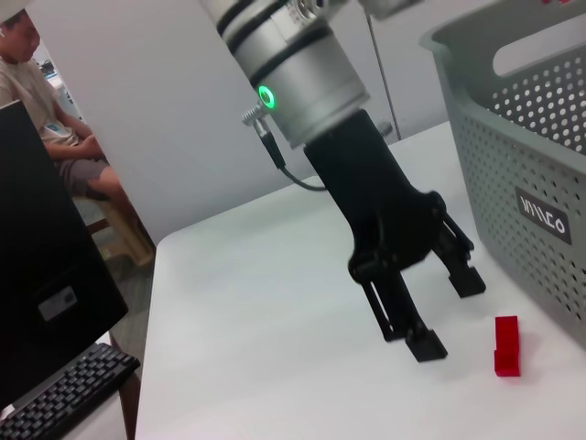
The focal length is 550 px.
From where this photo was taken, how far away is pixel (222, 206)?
80.6 cm
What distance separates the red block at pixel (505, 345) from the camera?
38.8 cm
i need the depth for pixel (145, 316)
213.8 cm
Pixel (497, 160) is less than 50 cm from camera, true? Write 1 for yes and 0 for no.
1
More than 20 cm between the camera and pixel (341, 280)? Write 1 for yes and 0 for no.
1
